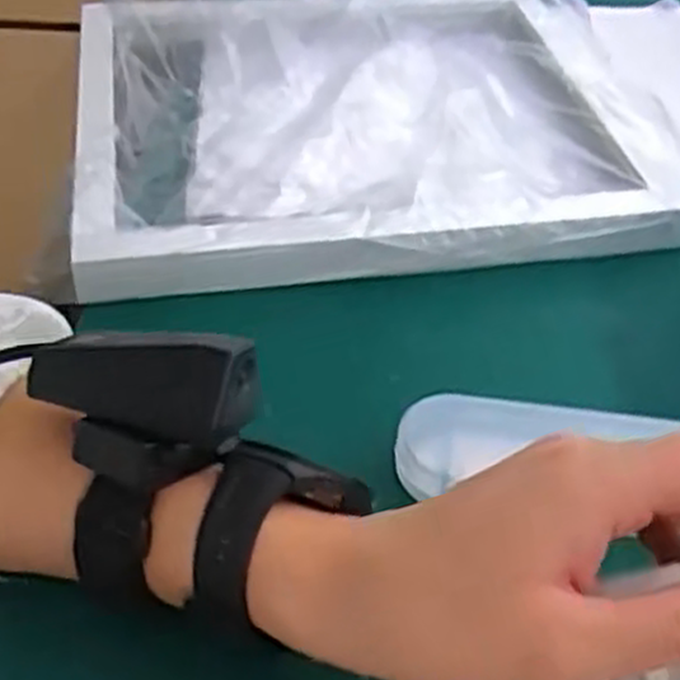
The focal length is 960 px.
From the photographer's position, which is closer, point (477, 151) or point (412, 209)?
point (412, 209)

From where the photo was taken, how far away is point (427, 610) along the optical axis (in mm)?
273

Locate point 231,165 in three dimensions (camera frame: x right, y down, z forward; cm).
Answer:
(-6.2, -10.1, 54.7)

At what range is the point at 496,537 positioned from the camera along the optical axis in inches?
10.37

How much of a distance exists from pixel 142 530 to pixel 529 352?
26.8 cm

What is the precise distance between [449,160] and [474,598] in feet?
1.039

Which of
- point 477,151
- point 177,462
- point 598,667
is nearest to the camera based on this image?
point 598,667

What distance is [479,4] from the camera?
2.181 feet

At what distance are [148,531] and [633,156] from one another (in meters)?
0.342

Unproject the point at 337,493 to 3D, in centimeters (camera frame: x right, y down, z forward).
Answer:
(-0.1, 4.9, 31.5)

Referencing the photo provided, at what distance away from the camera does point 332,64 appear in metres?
0.634

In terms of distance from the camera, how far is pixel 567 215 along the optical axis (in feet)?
1.603

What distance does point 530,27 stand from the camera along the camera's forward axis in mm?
632

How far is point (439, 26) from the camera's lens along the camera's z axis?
2.173 ft

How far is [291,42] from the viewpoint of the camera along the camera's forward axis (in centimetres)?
63.2

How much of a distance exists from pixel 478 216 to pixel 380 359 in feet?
0.306

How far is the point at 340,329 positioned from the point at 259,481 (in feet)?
0.680

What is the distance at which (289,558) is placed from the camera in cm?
29.1

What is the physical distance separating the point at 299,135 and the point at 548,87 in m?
0.155

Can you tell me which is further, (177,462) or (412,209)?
(412,209)

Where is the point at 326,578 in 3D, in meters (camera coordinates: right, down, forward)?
(-0.004, 0.069, 0.286)

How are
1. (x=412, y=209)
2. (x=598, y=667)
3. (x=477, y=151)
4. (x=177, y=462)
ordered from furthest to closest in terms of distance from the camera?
(x=477, y=151) → (x=412, y=209) → (x=177, y=462) → (x=598, y=667)

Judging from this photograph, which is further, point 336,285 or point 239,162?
point 239,162
